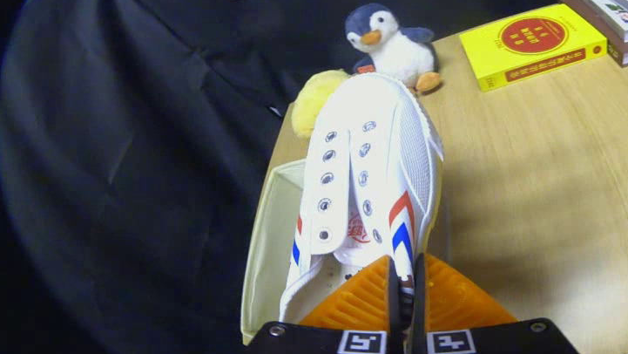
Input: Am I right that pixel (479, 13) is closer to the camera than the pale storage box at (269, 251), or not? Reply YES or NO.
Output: NO.
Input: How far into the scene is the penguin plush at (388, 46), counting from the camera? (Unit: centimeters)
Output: Roughly 46.1 cm.
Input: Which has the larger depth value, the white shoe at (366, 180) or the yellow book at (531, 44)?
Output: The yellow book.
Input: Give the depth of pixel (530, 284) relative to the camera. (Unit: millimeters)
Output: Roughly 235 mm.
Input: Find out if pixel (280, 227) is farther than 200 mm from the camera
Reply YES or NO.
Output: YES.
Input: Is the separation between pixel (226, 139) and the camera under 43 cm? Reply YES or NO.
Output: NO.
